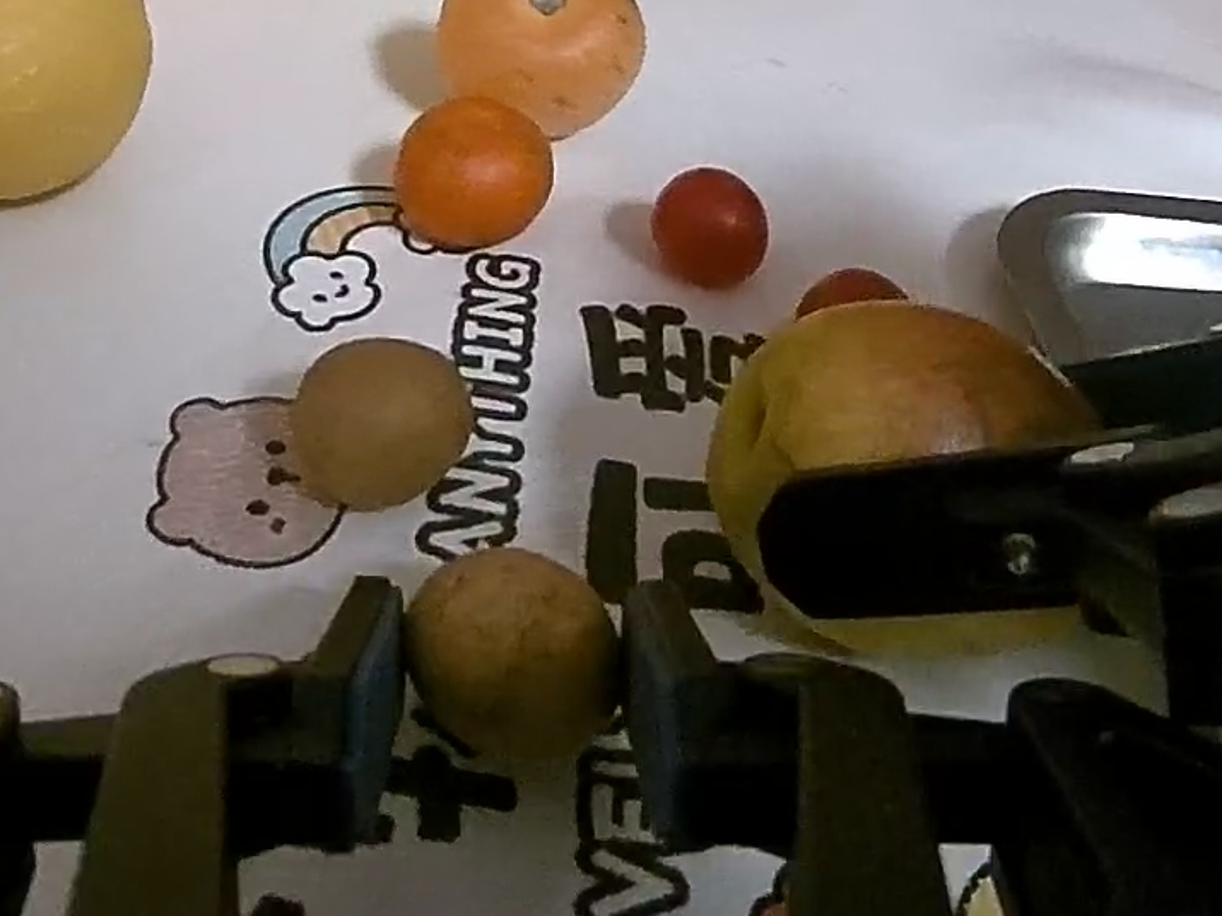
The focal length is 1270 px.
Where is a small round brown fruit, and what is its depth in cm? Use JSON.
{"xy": [508, 653], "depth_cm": 14.4}
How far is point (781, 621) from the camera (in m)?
0.193
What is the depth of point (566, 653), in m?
0.145
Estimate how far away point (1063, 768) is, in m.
0.080
